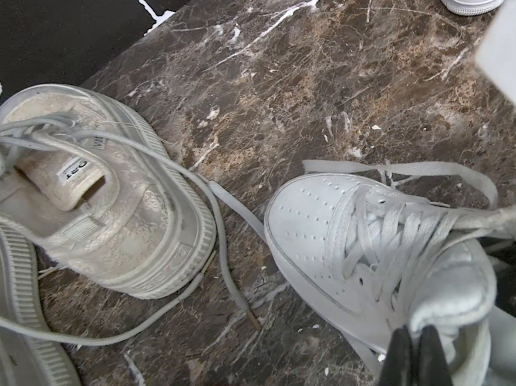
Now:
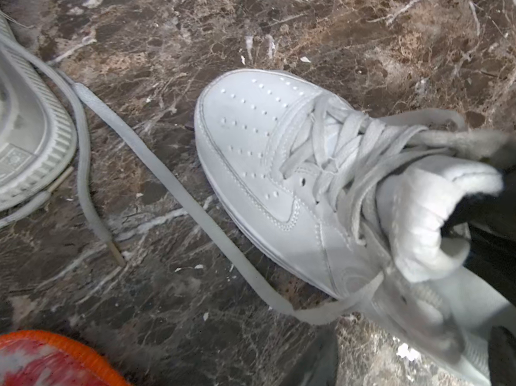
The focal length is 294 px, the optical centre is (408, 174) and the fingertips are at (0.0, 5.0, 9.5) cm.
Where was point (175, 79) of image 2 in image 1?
[277, 165]
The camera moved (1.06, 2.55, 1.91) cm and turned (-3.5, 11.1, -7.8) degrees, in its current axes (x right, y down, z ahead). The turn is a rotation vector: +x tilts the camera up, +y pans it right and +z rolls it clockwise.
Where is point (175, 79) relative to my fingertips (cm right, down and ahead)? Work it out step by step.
In image 1: (277, 165)
Lens distortion: small, but non-square pixels can throw off triangulation
Depth ≈ 23.1 cm
Right of the camera ≈ -18.3 cm
Down from the camera ≈ -7.0 cm
Offset = (right, down, depth) − fingertips = (-18.3, -7.0, 23.1) − (0.0, 5.0, 9.5) = (-18.3, -12.0, 13.6) cm
Between the fingers? no
